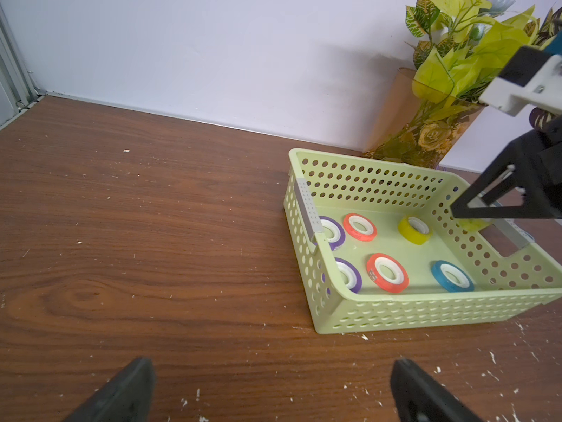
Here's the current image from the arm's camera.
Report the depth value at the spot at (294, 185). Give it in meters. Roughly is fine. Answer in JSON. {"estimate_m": 0.28}
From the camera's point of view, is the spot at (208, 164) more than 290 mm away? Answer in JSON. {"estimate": true}
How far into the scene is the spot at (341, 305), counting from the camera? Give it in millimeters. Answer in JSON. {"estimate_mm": 190}
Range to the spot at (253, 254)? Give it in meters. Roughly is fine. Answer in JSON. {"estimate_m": 0.29}
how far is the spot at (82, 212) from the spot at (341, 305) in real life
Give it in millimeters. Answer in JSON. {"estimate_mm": 302}
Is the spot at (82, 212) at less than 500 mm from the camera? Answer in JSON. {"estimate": true}
